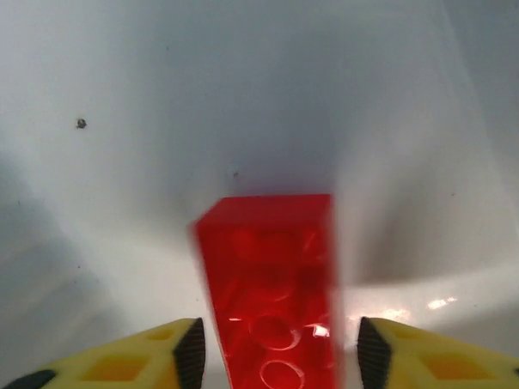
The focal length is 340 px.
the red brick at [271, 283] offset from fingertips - left by 0.2cm; up by 2.2cm; back by 0.6cm
